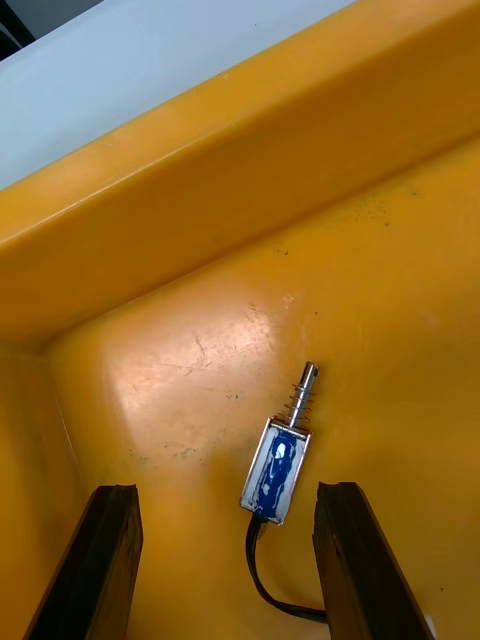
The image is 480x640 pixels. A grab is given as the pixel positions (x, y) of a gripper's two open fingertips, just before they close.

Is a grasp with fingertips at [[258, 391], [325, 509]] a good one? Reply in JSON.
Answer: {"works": true}

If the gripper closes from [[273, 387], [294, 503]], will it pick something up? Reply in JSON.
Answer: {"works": false, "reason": "finger_hits_object"}

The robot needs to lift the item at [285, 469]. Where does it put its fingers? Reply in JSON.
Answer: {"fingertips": [[236, 416], [340, 455]]}

